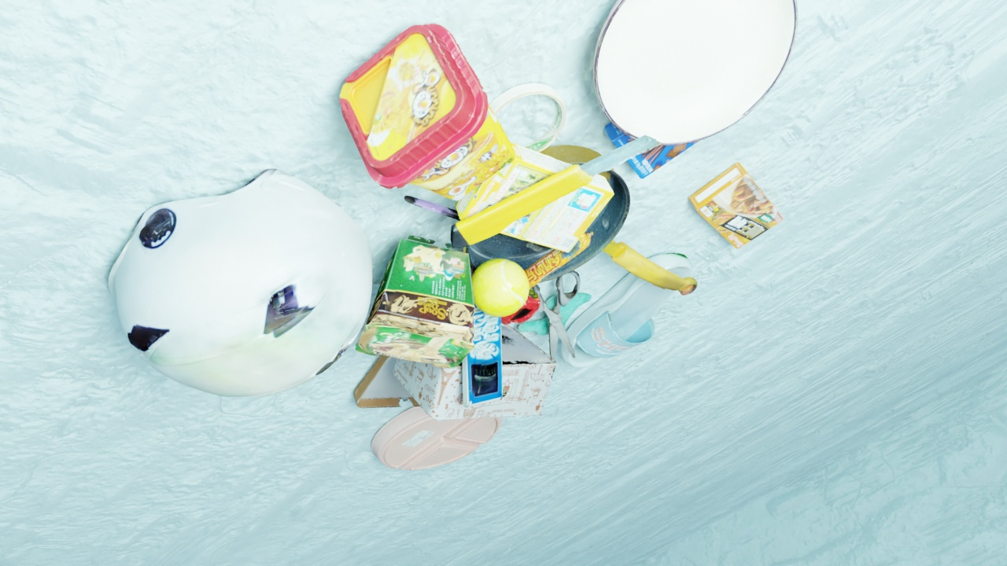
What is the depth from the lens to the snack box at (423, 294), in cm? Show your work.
Opposite edges: (414, 236), (414, 361)
True size across the line of sight ≈ 13.8 cm
Size in pixels = 361 - 236 = 125 px
Focal length ≈ 720 px
Depth = focal length * true size / size in pixels = 720 * 13.8 / 125 = 79.5 cm
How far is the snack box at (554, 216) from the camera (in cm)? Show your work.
Opposite edges: (464, 195), (583, 233)
True size across the line of sight ≈ 12.6 cm
Size in pixels = sqrt((583 - 464)^2 + (233 - 195)^2) = 125 px
Depth = focal length * true size / size in pixels = 720 * 12.6 / 125 = 72.6 cm
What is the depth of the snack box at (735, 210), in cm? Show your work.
Opposite edges: (713, 178), (757, 237)
True size across the line of sight ≈ 9.6 cm
Size in pixels = sqrt((757 - 713)^2 + (237 - 178)^2) = 74 px
Depth = focal length * true size / size in pixels = 720 * 9.6 / 74 = 93.4 cm
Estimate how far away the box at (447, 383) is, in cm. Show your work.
Opposite edges: (363, 377), (554, 370)
True size across the line of sight ≈ 26.0 cm
Size in pixels = sqrt((554 - 363)^2 + (377 - 370)^2) = 191 px
Depth = focal length * true size / size in pixels = 720 * 26.0 / 191 = 98.0 cm
